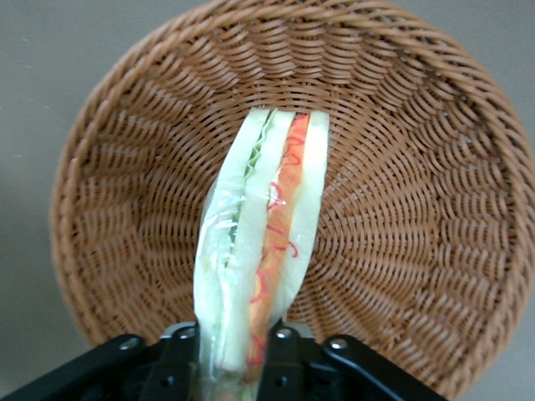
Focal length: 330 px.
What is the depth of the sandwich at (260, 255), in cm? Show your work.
True size: about 5.0 cm
Opposite edges: (198, 245), (308, 263)
Size in the image = sqrt((308 - 198)^2 + (263 - 245)^2) = 111 px
Distance = focal length * true size / size in the image = 330 * 5.0 / 111 = 14.9 cm
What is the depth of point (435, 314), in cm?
23.0
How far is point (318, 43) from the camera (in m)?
0.187
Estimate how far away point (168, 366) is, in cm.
9.3
